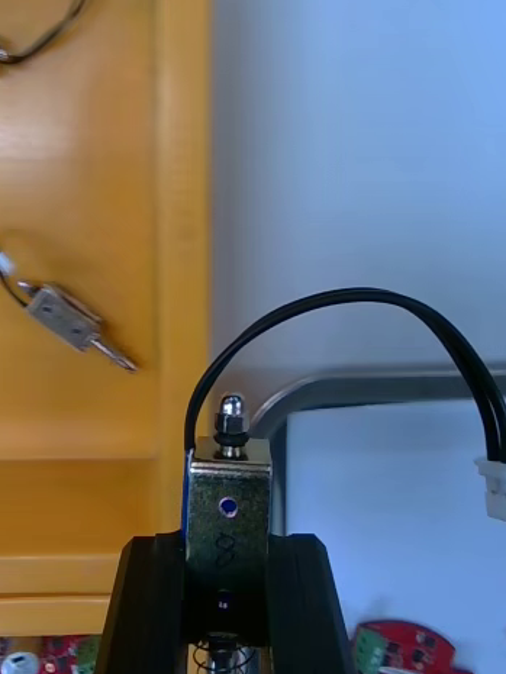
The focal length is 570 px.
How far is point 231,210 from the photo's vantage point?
248 mm

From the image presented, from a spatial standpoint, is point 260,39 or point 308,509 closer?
point 260,39

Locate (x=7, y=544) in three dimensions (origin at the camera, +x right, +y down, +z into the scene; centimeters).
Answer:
(-9.0, 7.6, 21.1)

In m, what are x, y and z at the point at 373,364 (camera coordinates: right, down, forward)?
(0.056, 0.012, 0.272)

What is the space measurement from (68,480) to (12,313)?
0.255 feet

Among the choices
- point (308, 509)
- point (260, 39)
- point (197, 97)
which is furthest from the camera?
point (308, 509)

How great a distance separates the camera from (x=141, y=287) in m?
0.250

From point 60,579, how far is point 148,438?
0.074m

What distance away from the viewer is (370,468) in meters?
0.281

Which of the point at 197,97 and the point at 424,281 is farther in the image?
the point at 424,281

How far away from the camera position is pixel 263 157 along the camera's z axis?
0.244m

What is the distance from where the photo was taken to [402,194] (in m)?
0.254

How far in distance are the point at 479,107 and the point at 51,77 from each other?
0.186 metres

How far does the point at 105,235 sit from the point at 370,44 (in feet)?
0.466

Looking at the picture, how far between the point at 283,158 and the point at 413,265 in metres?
0.077

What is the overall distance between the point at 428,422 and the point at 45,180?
0.207 meters

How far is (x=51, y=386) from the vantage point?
25.8 cm

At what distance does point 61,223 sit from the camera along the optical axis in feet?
0.787

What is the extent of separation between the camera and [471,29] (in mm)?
240

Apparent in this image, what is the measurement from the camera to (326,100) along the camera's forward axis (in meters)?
0.241

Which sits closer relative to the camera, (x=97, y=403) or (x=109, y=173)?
(x=109, y=173)

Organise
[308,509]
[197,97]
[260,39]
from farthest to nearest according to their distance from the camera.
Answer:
[308,509], [260,39], [197,97]

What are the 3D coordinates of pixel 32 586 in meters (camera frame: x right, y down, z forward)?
(-0.079, 0.089, 0.209)
